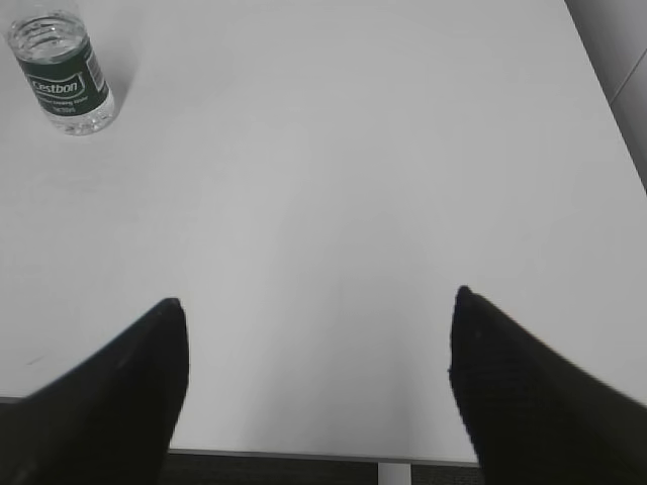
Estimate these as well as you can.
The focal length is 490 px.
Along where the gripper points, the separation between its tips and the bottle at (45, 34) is 29.7 centimetres.
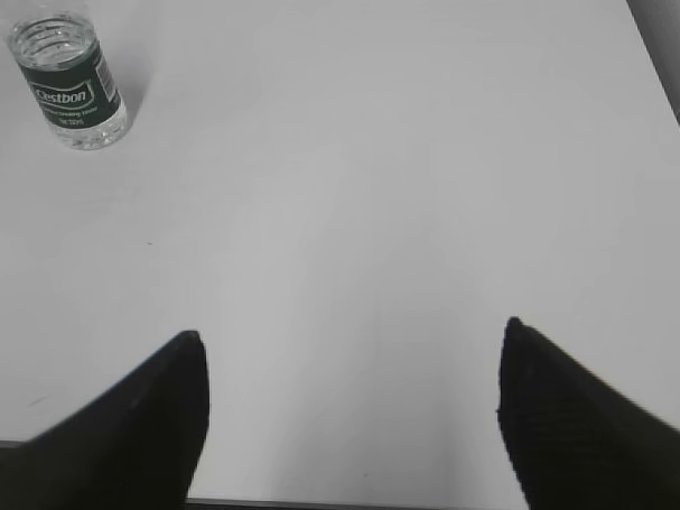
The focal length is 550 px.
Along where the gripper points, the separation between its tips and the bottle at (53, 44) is 29.7 centimetres.
